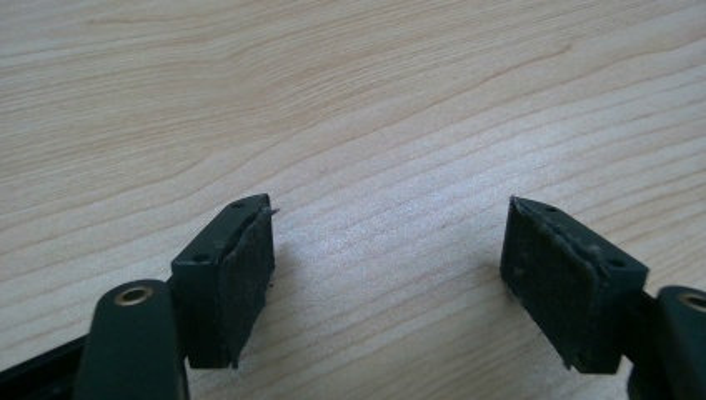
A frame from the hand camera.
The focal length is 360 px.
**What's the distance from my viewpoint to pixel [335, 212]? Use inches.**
4.6 inches

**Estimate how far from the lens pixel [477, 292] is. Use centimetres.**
10.6 centimetres

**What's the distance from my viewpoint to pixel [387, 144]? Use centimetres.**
13.0 centimetres

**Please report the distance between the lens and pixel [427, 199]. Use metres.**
0.120 metres

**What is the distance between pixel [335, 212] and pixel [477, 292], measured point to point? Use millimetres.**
49 millimetres

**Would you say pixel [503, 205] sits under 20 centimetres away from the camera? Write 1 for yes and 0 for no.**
1

